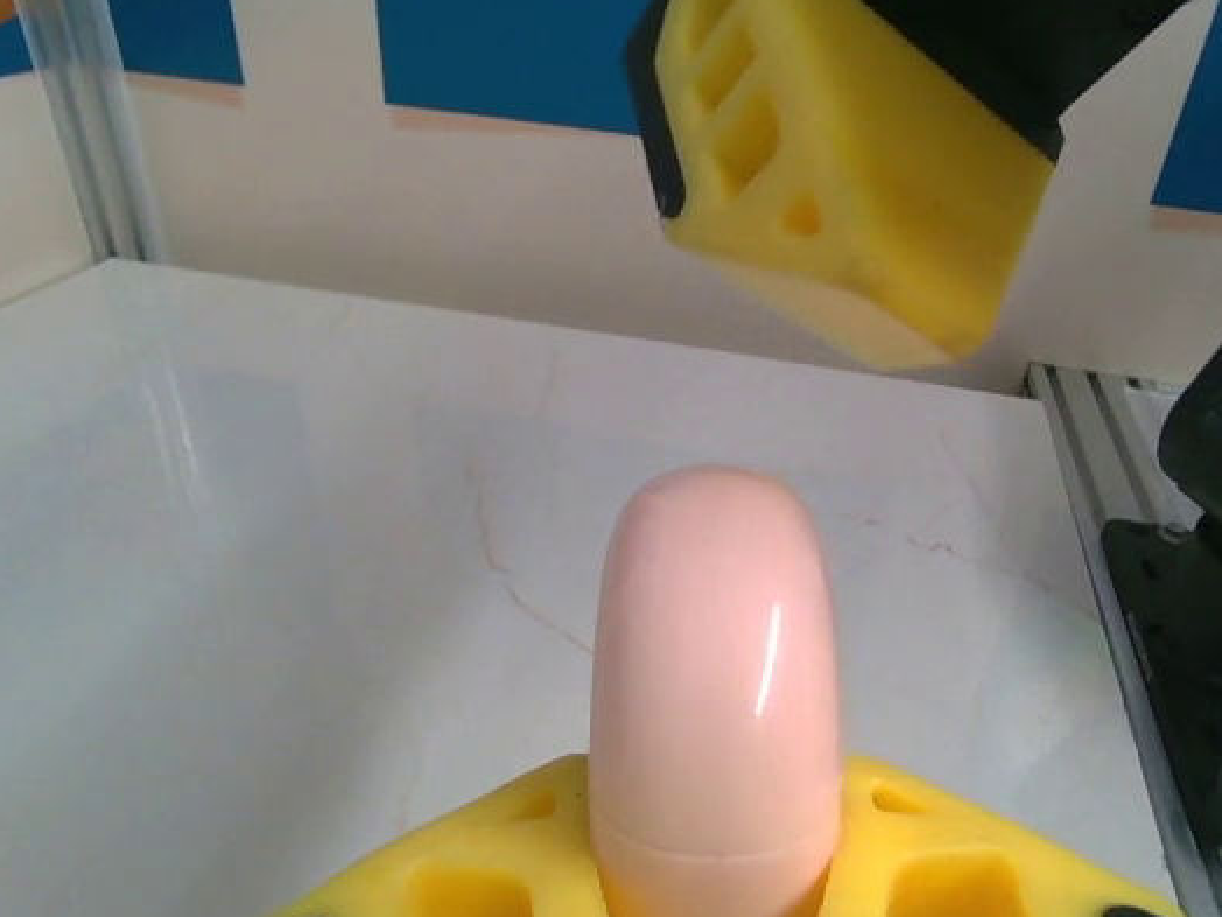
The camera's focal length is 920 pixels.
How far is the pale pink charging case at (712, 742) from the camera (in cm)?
7.0
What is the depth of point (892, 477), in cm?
52.8
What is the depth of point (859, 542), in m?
0.471
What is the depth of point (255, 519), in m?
0.447
